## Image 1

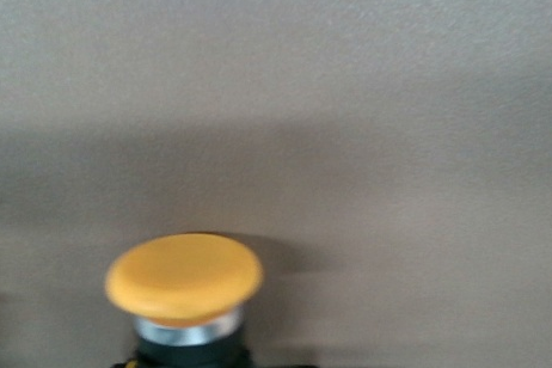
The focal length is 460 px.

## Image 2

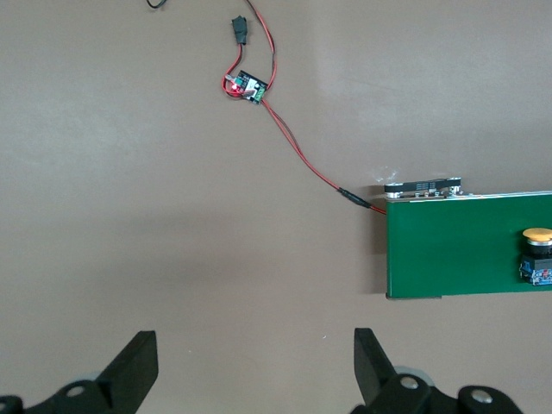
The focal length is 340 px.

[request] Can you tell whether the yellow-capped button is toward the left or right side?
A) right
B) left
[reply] A)
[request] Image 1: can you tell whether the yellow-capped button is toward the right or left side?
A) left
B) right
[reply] A)
